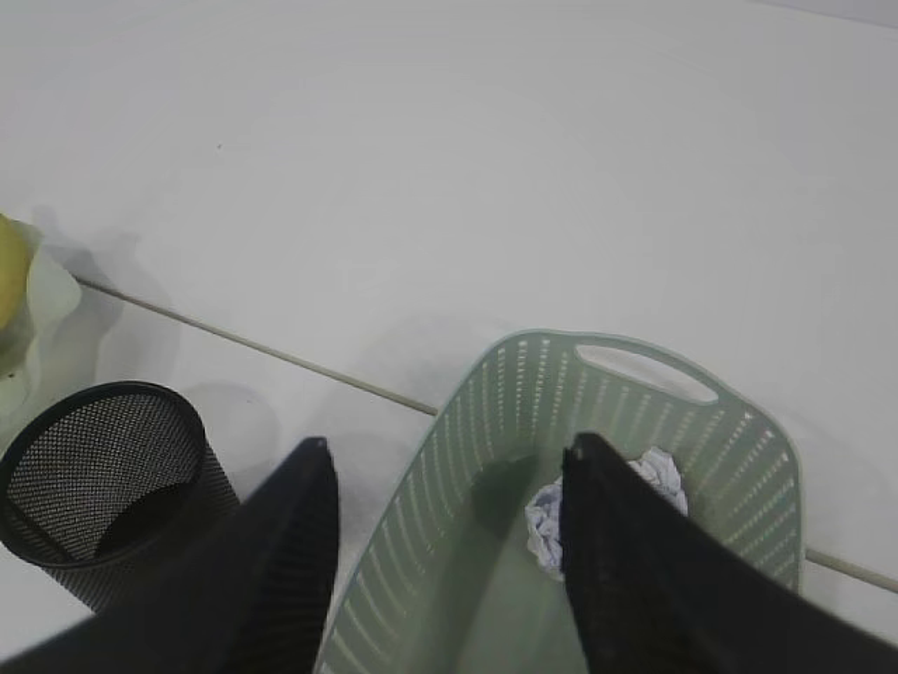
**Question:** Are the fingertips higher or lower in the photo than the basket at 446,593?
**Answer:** higher

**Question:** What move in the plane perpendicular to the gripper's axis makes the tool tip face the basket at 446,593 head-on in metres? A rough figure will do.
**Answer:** 0.00 to the right and 0.20 down

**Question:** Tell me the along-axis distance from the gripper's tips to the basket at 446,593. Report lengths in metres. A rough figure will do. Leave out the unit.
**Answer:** 0.16

